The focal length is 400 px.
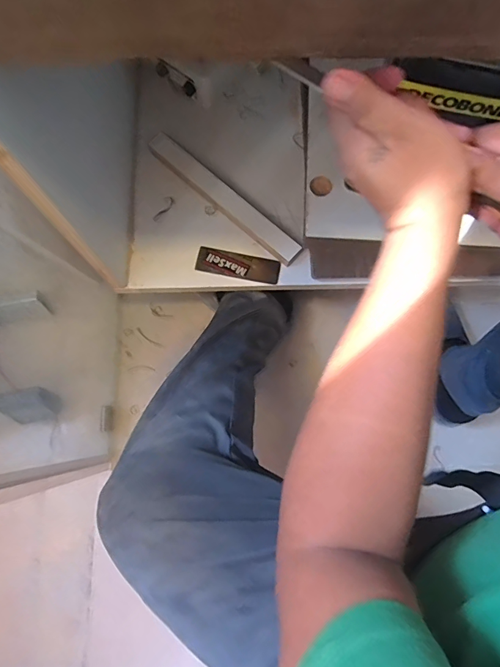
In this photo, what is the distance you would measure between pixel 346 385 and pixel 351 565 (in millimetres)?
104

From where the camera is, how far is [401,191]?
254mm

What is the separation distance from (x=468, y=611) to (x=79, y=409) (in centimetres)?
65.6

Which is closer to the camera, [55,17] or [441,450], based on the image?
[55,17]

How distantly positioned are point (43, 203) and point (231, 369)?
11.37 inches

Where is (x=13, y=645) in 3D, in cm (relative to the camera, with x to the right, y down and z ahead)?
(-39.9, 52.5, 67.8)

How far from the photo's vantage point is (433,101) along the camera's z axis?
1.447 ft

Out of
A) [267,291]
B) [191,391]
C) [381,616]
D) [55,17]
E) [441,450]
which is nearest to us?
[381,616]

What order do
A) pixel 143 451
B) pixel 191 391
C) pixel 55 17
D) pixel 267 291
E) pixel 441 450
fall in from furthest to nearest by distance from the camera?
1. pixel 441 450
2. pixel 267 291
3. pixel 191 391
4. pixel 143 451
5. pixel 55 17

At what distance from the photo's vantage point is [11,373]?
2.470ft

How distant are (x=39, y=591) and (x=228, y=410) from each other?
0.52 meters

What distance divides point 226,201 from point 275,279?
150 mm

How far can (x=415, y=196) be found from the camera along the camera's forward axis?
254mm

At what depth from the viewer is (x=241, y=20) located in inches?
8.88

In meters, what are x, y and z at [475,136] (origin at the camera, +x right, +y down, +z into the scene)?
(0.156, -0.137, 0.279)

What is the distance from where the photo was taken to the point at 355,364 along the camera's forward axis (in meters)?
0.27

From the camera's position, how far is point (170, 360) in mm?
749

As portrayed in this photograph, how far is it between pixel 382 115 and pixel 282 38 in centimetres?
7.4

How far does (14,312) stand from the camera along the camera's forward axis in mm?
776

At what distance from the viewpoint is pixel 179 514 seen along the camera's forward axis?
1.213 ft

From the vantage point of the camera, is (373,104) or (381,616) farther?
(373,104)

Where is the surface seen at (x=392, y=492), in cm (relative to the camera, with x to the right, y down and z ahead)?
(8.8, 9.8, 24.8)

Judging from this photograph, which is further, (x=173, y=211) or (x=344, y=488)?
(x=173, y=211)
